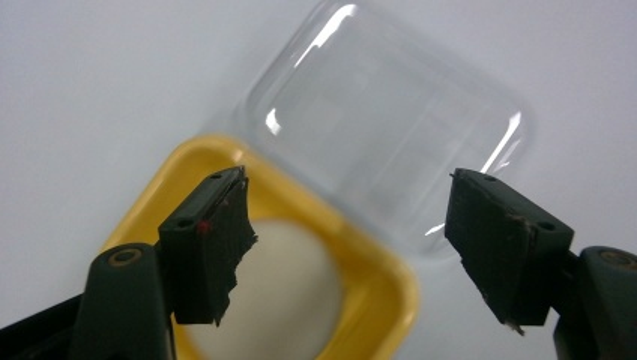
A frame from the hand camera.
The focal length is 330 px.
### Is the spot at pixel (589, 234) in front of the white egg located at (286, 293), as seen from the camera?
Nope

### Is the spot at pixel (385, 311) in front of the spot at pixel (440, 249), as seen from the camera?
Yep

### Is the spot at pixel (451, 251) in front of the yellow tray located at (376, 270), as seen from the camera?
Nope

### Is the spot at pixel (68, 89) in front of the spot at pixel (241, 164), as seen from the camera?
Nope

